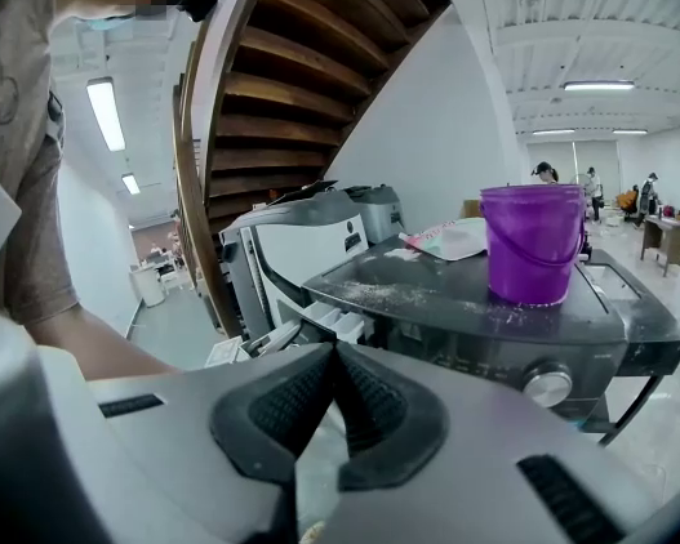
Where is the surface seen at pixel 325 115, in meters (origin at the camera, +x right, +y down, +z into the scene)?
(-0.110, -1.208, 1.221)

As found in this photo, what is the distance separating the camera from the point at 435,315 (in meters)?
0.259

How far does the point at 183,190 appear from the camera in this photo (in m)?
1.151

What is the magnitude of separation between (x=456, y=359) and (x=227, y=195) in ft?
5.938

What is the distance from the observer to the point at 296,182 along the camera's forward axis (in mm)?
1825

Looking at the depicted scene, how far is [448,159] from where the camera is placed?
114.1 centimetres

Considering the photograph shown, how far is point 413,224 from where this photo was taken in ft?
4.944

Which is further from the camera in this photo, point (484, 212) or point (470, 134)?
point (470, 134)

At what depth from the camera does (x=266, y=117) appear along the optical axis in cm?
106.4

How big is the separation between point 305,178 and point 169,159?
7.616 feet

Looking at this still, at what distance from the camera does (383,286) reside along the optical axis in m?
0.379

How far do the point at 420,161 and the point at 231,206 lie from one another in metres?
1.654

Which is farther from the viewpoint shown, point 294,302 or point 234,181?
point 234,181

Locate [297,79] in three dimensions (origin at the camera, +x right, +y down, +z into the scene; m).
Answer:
(-0.276, -1.224, 0.880)

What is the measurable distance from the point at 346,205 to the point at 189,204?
1261mm

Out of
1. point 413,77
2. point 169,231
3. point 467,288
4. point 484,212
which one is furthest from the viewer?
point 169,231

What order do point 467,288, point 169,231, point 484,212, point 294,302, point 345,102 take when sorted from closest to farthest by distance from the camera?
point 484,212 → point 467,288 → point 294,302 → point 345,102 → point 169,231

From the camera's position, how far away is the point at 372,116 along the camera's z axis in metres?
1.309

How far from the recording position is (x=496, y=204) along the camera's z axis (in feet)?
0.708

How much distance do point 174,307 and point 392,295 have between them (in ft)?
12.339

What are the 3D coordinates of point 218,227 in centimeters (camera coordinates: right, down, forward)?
(-114.9, -40.0, 162.7)

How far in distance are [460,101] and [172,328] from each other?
12.340ft

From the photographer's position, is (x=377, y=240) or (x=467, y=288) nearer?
(x=467, y=288)
